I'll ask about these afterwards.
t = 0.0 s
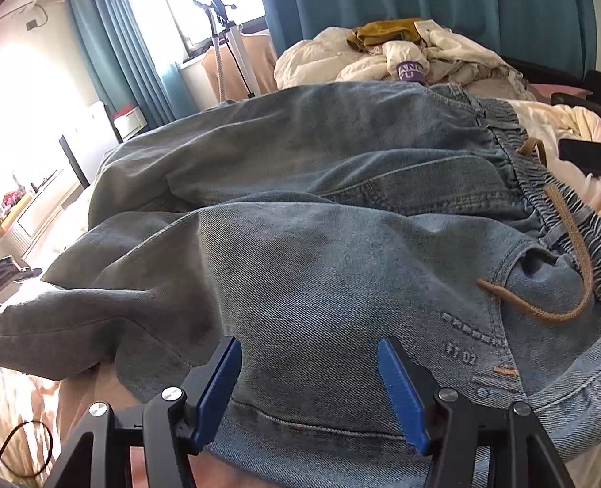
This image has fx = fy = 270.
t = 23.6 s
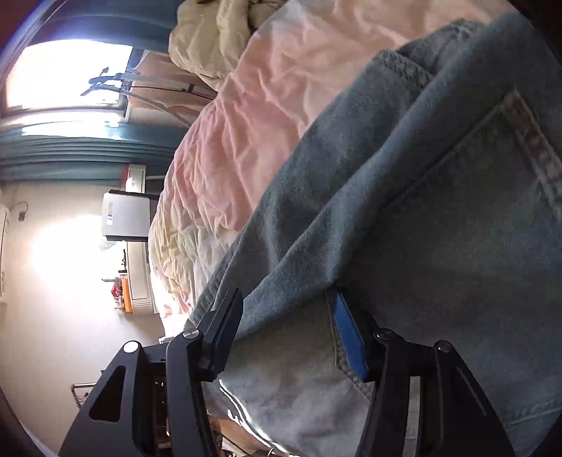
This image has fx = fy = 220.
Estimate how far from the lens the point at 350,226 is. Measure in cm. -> 9cm.
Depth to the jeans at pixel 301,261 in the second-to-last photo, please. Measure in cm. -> 16cm.
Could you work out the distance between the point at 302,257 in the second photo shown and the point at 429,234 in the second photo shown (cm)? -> 7cm.
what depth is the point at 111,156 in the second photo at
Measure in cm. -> 120cm.
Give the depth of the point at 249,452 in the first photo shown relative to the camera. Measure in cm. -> 11cm.
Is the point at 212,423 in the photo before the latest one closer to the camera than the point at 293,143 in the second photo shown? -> Yes.
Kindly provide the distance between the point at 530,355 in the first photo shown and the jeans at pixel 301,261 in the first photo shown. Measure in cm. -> 16cm.
